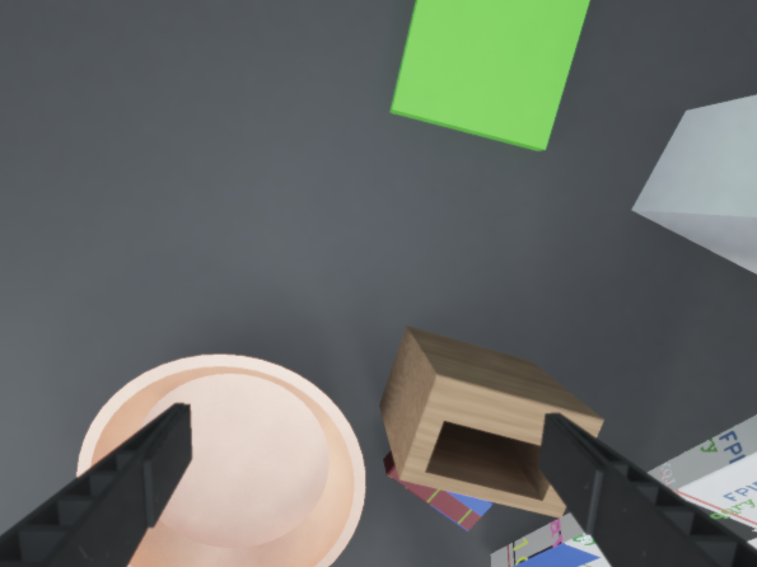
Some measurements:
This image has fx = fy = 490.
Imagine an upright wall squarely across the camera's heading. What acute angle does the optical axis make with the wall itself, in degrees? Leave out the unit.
12
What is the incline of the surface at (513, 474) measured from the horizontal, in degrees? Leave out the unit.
90
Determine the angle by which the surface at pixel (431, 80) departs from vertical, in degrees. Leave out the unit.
90
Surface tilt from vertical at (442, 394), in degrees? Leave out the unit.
90
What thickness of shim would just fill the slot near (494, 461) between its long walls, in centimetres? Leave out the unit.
2.1
